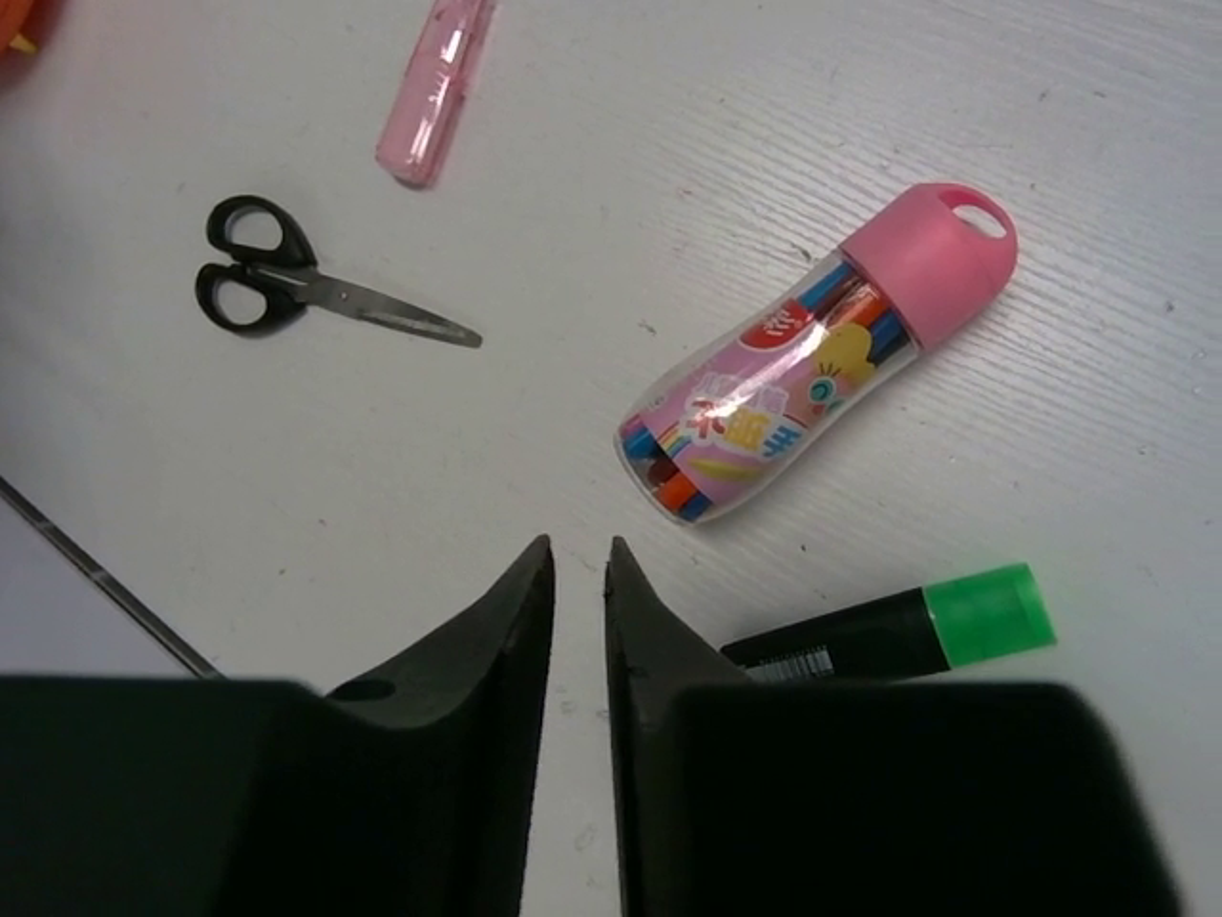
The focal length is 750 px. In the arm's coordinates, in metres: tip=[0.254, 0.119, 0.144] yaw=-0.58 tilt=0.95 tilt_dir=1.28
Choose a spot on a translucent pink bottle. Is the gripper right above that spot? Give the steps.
Translucent pink bottle: at (745, 405)
Spot straight below the gripper: (712, 522)
Gap right in the image ≈ 0.014 m
Gap up in the image ≈ 0.037 m
Image right, in the arm's axes = (cos(yaw), sin(yaw)) = (cos(-0.58), sin(-0.58)) = (0.836, -0.548)
Image up, in the arm's axes = (-sin(yaw), cos(yaw)) = (0.548, 0.836)
Move = gap right × image right + gap up × image up = 0.014 × (0.836, -0.548) + 0.037 × (0.548, 0.836) = (0.032, 0.023) m
New position = tip + move = (0.254, 0.119) + (0.032, 0.023) = (0.286, 0.142) m
Length of the move = √(0.032² + 0.023²) = 0.039 m
Lined up (within 0.02 m)? 0.039 ≥ 0.02, so no
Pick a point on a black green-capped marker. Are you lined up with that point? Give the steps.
Black green-capped marker: at (948, 625)
Spot straight below the gripper: (712, 522)
Gap right in the image ≈ 0.072 m
Gap up in the image ≈ -0.032 m
Image right, in the arm's axes = (cos(yaw), sin(yaw)) = (cos(-0.58), sin(-0.58)) = (0.836, -0.548)
Image up, in the arm's axes = (-sin(yaw), cos(yaw)) = (0.548, 0.836)
Move = gap right × image right + gap up × image up = 0.072 × (0.836, -0.548) + (-0.032) × (0.548, 0.836) = (0.043, -0.066) m
New position = tip + move = (0.254, 0.119) + (0.043, -0.066) = (0.297, 0.053) m
Length of the move = √(0.043² + (-0.066)²) = 0.079 m
Lined up (within 0.02 m)? 0.079 ≥ 0.02, so no
